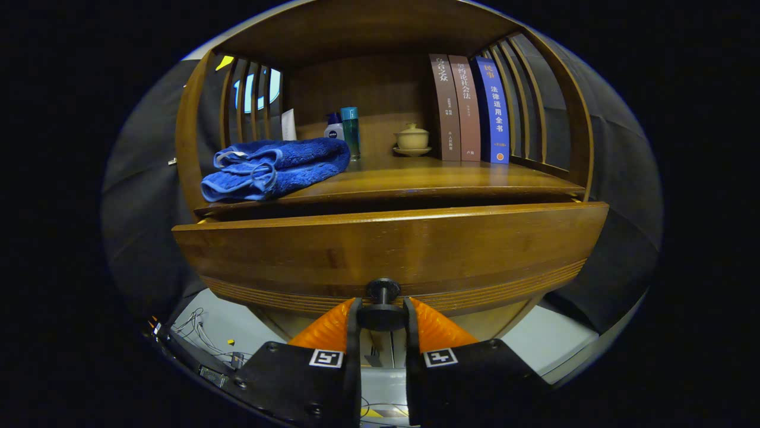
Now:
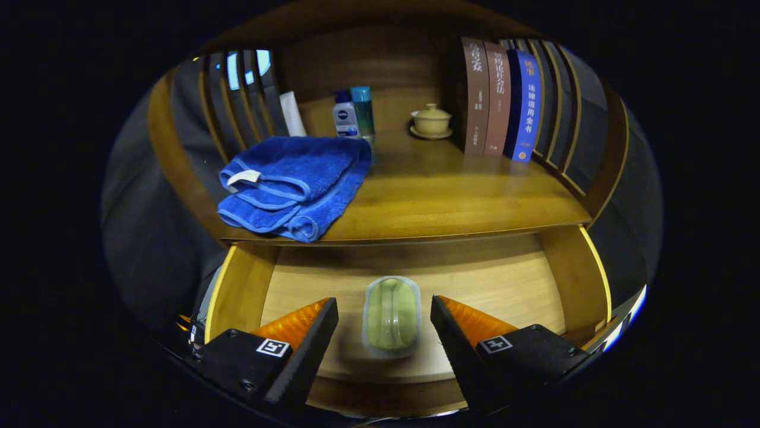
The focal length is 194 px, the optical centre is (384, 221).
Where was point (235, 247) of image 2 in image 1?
[205, 219]
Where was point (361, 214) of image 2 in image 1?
[327, 185]
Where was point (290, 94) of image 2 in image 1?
[290, 111]
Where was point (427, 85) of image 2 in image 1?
[409, 110]
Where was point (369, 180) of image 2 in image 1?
[344, 173]
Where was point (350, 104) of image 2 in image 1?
[340, 125]
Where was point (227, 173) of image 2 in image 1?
[219, 153]
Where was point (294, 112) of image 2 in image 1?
[291, 128]
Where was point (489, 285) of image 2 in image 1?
hidden
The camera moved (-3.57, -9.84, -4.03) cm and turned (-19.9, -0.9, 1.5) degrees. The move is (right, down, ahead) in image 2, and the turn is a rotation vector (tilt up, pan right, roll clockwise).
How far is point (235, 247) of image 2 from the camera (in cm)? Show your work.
Same point in image 1: (205, 219)
Lens distortion: too large to triangulate
Estimated depth ≈ 21.2 cm
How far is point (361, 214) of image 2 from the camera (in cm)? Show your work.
Same point in image 1: (327, 185)
Lens distortion: too large to triangulate
Estimated depth ≈ 21.3 cm
